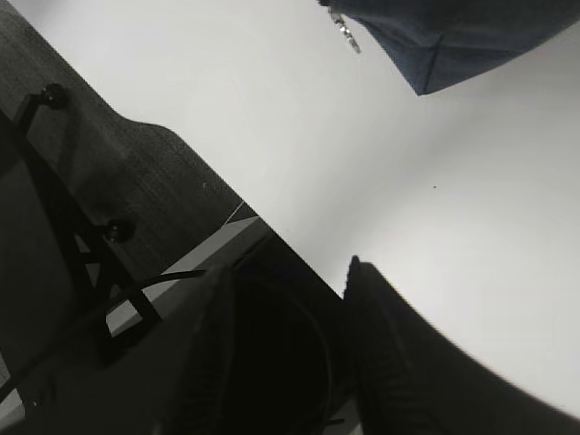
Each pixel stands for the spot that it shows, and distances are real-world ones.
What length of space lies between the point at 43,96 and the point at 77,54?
1.02 m

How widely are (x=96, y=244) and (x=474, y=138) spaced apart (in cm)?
38.4

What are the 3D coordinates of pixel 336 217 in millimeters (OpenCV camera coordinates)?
(34, 0, 350)

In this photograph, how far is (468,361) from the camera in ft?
0.26

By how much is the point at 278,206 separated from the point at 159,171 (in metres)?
0.97

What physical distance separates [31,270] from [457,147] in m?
0.41

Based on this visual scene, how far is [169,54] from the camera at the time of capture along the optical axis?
393 millimetres

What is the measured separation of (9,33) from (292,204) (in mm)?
1473

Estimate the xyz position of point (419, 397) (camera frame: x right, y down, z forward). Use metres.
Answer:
(0.018, 0.025, 0.067)

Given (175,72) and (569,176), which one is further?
(175,72)

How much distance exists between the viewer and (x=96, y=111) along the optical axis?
1.32 m

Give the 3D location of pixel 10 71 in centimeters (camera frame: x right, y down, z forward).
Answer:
(-85.1, -44.4, 143.7)

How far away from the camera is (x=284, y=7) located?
0.35 m

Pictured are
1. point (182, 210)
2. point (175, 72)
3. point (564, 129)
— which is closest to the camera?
point (564, 129)

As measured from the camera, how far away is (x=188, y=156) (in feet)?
4.02

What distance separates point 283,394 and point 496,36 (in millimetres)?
432

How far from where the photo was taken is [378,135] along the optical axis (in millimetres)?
333

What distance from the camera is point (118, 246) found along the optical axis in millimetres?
1339

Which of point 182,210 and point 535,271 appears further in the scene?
point 182,210

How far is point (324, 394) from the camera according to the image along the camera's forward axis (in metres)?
0.52

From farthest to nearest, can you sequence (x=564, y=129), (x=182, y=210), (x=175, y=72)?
(x=182, y=210) → (x=175, y=72) → (x=564, y=129)

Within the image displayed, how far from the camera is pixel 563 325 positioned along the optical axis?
30.1cm

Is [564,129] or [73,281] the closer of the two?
[564,129]
